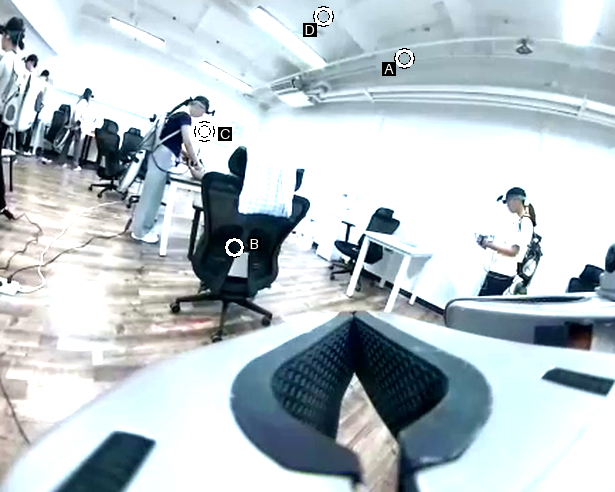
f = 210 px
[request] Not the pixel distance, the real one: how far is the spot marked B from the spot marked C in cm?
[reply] I'd say 521 centimeters.
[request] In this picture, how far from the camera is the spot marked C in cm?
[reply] About 481 centimeters from the camera.
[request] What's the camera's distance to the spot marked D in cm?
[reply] About 206 centimeters.
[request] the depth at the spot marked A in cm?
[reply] 222 centimeters.
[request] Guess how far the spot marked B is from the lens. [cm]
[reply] It's roughly 107 centimeters from the lens.
